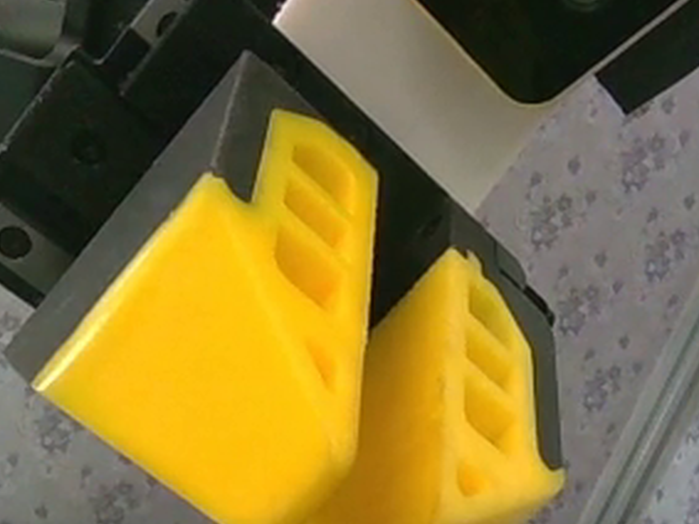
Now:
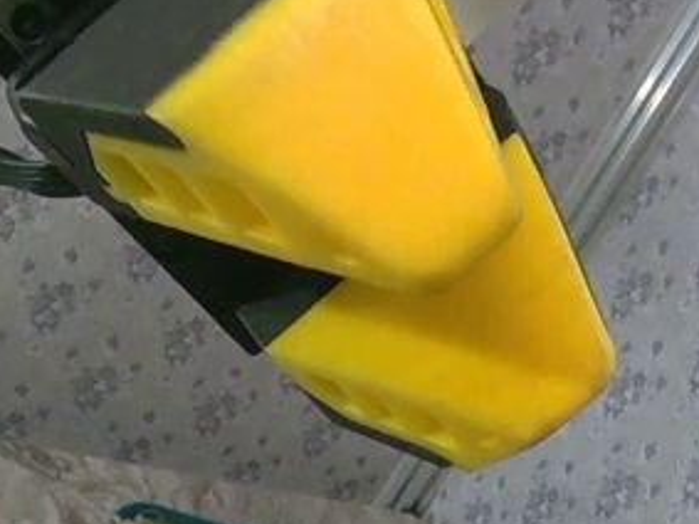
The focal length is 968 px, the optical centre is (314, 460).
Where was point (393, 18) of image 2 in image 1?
moved
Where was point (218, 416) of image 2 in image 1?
out of view
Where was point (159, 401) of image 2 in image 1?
out of view
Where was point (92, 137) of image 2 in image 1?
moved
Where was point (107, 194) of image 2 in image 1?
moved
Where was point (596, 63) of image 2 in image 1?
out of view
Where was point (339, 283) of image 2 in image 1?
moved
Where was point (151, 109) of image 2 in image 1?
moved
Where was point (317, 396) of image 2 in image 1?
moved
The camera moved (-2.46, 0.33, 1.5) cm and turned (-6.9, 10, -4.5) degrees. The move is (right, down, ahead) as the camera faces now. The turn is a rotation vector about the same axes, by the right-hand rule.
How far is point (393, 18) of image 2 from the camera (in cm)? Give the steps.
Match in image 1: it moved, so can't triangulate
Depth ≈ 10.3 cm
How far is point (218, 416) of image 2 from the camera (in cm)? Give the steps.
Match in image 1: out of view, so can't triangulate
Depth ≈ 89.6 cm
